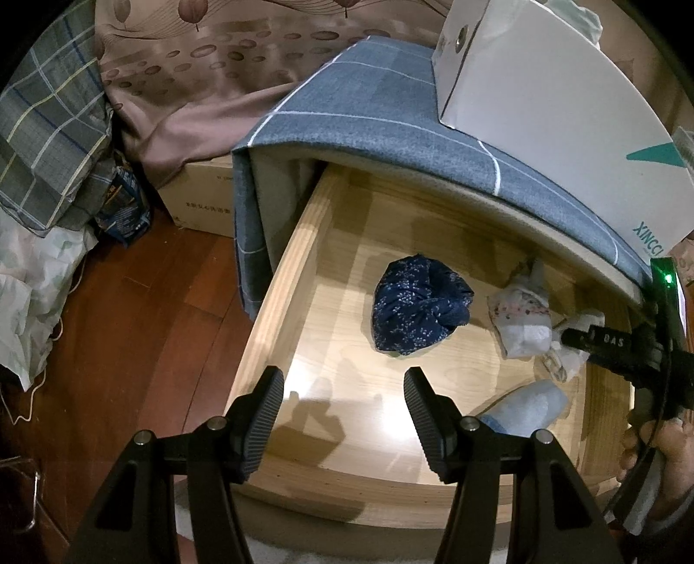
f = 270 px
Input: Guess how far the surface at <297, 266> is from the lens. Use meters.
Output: 0.164 m
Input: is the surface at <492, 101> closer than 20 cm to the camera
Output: Yes
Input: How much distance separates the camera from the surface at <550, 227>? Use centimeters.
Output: 12.0 cm
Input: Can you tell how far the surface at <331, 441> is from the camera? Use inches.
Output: 7.6 in
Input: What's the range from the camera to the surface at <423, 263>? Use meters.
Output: 0.220 m
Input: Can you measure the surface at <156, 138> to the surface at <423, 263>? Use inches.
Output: 22.9 in
